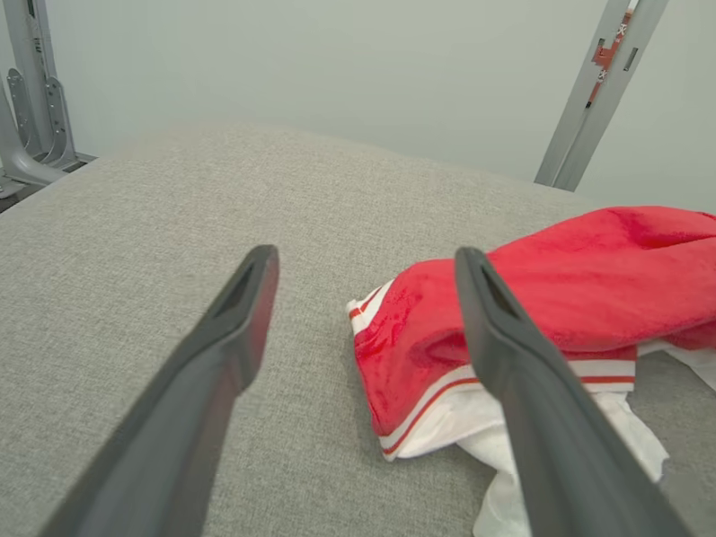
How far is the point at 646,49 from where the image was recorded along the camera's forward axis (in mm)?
633

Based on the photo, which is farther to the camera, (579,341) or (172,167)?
(172,167)

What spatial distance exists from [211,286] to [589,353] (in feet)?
0.701

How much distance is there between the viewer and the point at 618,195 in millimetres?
764

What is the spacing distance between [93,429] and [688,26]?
842 millimetres

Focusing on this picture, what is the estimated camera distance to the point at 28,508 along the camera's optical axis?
0.563 feet

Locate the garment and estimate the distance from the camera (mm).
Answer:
(632, 296), 237 mm

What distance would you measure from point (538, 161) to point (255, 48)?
53.5cm

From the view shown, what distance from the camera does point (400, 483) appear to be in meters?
0.199

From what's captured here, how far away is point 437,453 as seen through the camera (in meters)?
0.211

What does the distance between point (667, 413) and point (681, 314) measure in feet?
0.193

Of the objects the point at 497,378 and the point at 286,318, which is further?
the point at 286,318

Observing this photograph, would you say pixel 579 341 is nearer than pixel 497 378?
No

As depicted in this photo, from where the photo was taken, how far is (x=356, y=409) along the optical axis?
0.723 feet

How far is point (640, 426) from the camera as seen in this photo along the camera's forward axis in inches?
8.73

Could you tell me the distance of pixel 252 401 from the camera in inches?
8.48

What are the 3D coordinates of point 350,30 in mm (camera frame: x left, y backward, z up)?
(12, -693, 393)

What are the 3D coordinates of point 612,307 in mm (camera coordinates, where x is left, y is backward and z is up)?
(-133, -231, -20)
